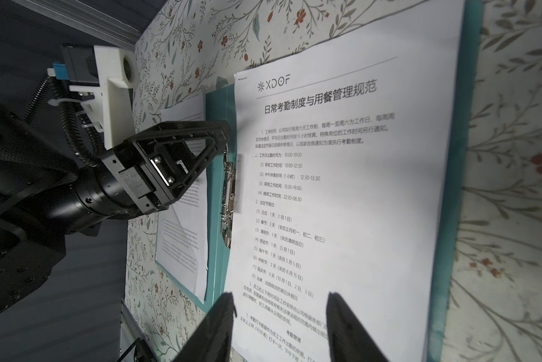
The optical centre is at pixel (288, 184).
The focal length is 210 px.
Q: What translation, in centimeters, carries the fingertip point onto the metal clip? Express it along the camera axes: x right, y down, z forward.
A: (-6.2, -7.0, 16.8)
